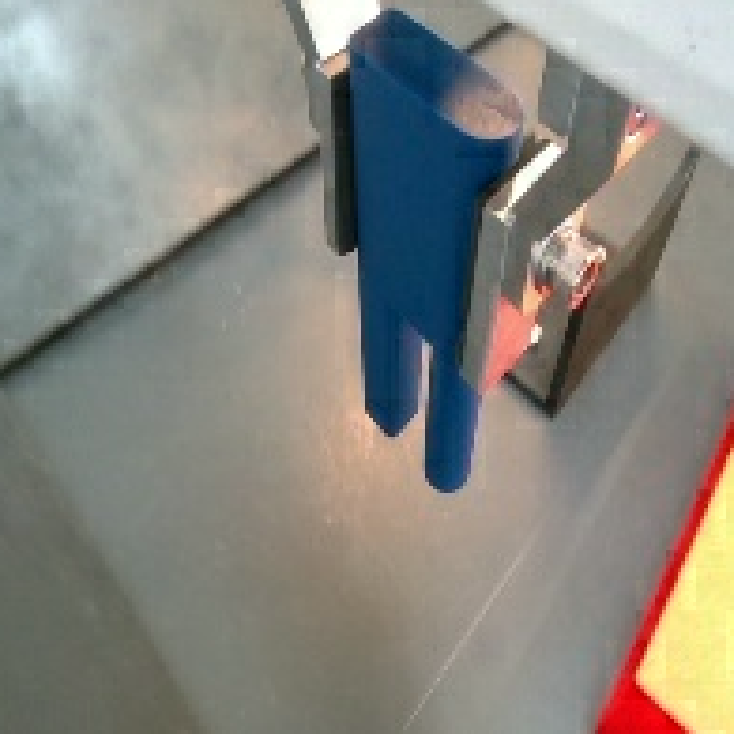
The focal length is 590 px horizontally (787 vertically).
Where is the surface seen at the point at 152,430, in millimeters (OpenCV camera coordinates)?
(-113, 26, 313)

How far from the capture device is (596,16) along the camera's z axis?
71mm

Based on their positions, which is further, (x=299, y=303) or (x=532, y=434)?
(x=299, y=303)

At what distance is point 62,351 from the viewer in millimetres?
340

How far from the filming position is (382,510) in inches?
11.42

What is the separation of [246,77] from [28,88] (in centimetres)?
13.2

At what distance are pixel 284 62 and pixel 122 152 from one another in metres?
0.126

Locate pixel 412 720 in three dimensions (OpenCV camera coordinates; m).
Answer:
(0.019, 0.110, 0.239)

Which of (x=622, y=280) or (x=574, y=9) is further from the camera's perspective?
(x=622, y=280)

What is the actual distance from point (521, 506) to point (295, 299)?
0.539 feet

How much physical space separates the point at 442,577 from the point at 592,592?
0.071 meters

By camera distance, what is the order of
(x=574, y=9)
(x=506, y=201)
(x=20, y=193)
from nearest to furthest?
(x=574, y=9) < (x=506, y=201) < (x=20, y=193)

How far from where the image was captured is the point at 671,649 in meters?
0.204

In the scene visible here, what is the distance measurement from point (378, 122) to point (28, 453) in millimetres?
244

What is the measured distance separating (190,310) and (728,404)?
317 millimetres

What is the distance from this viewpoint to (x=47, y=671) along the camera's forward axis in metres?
0.204

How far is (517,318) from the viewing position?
12.2 cm

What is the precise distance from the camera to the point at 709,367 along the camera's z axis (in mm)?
343

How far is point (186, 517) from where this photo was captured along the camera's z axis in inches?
11.28

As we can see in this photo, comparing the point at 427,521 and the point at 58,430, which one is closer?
the point at 427,521

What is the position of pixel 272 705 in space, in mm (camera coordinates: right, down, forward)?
(-39, 106, 241)

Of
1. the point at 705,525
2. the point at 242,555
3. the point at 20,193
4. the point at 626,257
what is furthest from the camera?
the point at 20,193

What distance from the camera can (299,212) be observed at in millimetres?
409
